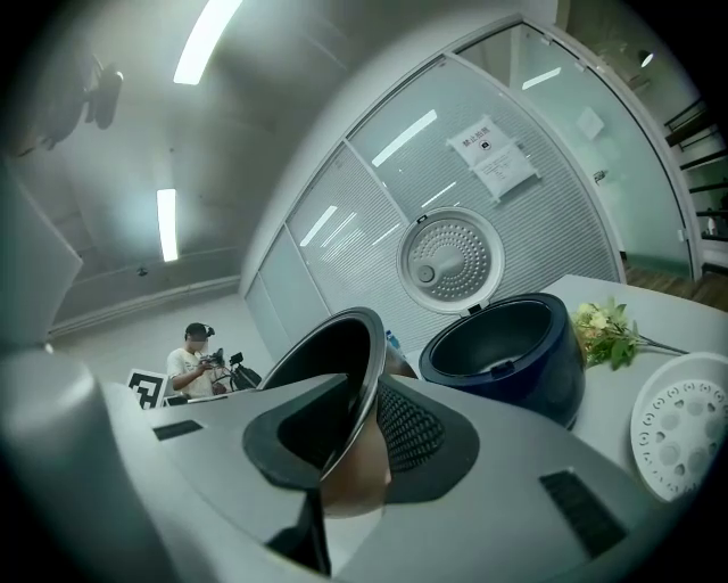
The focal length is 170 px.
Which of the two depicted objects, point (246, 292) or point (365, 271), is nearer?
point (365, 271)

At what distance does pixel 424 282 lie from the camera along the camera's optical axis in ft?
1.45

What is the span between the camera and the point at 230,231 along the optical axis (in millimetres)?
2572

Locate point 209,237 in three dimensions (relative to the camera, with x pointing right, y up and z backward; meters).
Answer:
(-2.722, 0.956, -2.419)

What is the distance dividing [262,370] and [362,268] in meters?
2.84

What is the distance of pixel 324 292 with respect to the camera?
1697 millimetres

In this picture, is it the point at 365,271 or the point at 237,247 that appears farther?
the point at 237,247

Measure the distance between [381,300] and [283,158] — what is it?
1.94 meters

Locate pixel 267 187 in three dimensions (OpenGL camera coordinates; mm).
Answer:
(-1209, 1337, -1865)

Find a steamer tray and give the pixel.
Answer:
(683, 437)

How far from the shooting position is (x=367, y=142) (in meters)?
1.09

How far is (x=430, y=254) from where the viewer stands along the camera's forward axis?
0.43 meters

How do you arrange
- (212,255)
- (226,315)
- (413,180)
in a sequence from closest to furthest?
(413,180)
(212,255)
(226,315)

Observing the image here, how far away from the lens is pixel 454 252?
396mm

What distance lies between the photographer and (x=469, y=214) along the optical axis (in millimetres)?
356

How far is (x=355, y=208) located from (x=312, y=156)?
2.616 ft

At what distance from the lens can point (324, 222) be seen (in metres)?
1.50

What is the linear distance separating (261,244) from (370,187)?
181.2 cm
